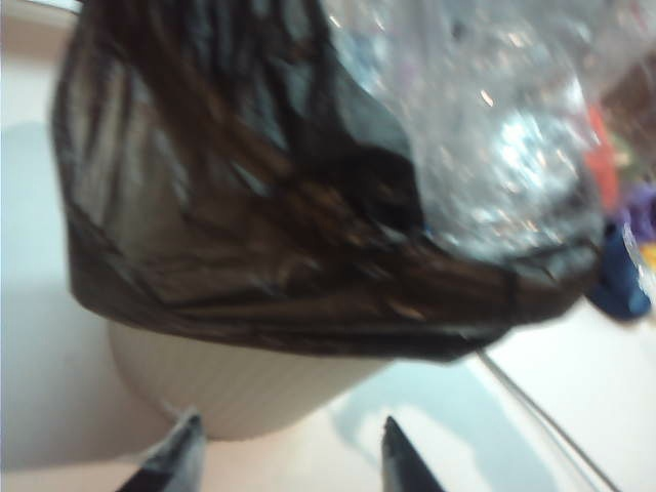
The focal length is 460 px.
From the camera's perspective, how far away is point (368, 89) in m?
0.14

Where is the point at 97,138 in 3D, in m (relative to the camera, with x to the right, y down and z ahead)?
(-0.068, -0.031, 0.133)

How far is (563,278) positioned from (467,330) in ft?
0.15

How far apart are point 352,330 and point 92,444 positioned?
0.24 metres

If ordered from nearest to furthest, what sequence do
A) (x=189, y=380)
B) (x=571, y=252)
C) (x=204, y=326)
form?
(x=204, y=326), (x=571, y=252), (x=189, y=380)

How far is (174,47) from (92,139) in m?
0.04

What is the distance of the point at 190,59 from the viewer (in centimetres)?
13.5

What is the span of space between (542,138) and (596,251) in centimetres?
5.6

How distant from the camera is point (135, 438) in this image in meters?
0.31

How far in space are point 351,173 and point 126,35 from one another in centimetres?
8.2

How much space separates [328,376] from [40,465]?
18.4 centimetres

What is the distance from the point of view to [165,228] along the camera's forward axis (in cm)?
12.5

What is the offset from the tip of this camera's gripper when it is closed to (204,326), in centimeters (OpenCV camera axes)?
(-2.7, -1.6, 3.4)

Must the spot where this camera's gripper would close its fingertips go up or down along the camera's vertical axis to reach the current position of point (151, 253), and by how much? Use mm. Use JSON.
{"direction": "up", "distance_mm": 36}

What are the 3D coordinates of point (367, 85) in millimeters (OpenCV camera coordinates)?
(9, -49, 140)

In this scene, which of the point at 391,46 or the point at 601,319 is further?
the point at 601,319

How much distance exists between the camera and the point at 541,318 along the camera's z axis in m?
0.18

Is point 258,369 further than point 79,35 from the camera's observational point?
Yes

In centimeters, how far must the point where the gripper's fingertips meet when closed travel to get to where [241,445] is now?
27.5

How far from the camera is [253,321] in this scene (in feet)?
0.44

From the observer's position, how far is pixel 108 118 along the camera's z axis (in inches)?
5.33

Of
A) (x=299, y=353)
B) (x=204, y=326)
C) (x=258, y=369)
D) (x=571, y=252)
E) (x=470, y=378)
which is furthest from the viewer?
(x=470, y=378)

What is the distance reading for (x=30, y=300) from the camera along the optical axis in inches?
13.01

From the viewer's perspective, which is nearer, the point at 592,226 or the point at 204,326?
the point at 204,326

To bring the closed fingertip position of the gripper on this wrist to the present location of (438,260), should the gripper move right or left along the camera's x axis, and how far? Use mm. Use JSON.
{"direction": "right", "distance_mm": 41}

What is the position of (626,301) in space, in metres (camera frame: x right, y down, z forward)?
(0.439, 0.082, 0.708)

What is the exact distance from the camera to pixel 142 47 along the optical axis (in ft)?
0.46
